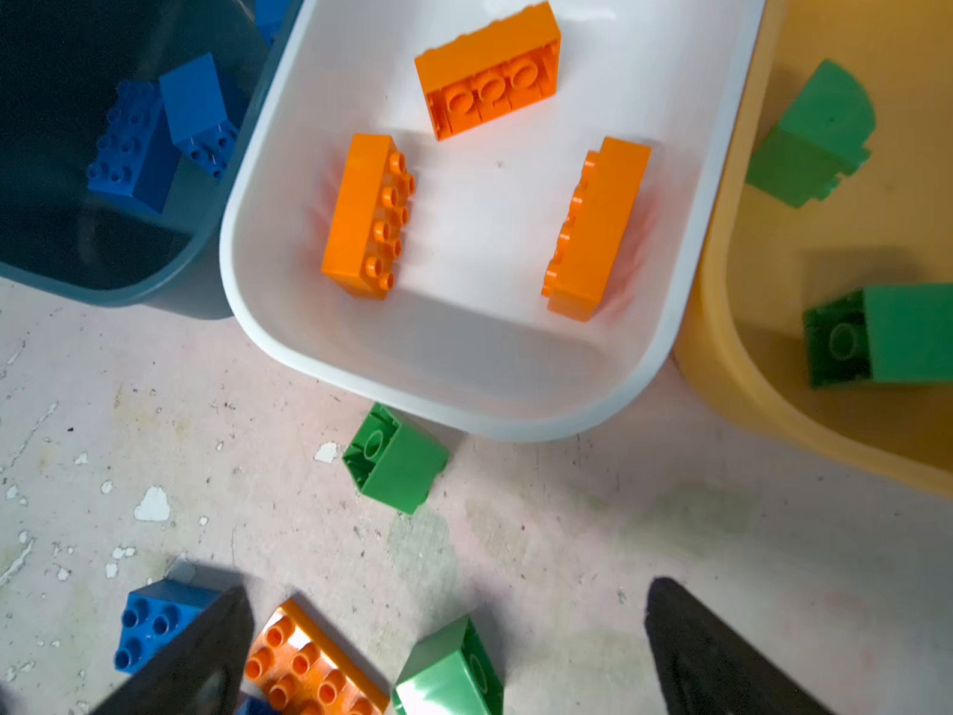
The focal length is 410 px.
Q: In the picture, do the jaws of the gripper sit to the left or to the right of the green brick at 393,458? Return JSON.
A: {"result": "right"}
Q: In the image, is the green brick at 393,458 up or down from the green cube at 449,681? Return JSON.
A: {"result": "up"}
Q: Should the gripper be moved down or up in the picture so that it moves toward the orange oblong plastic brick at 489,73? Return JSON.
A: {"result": "up"}
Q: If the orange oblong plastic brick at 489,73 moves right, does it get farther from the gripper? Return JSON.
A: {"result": true}
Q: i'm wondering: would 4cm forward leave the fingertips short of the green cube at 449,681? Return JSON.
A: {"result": false}
